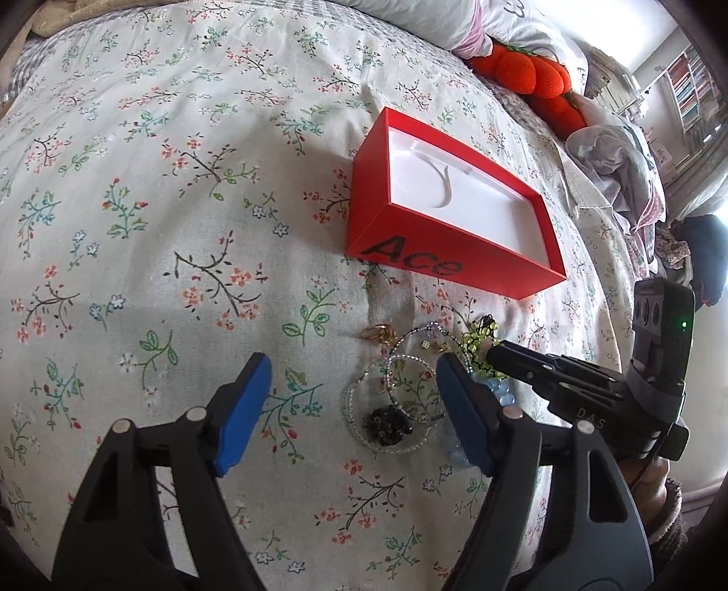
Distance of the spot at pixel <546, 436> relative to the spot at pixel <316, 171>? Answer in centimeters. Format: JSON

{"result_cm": 20.2}

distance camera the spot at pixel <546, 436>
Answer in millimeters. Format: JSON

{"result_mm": 60}

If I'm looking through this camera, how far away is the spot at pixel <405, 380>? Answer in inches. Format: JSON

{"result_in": 6.4}

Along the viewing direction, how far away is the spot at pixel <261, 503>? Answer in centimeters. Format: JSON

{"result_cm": 10.4}

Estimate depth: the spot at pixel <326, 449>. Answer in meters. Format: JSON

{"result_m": 0.130}

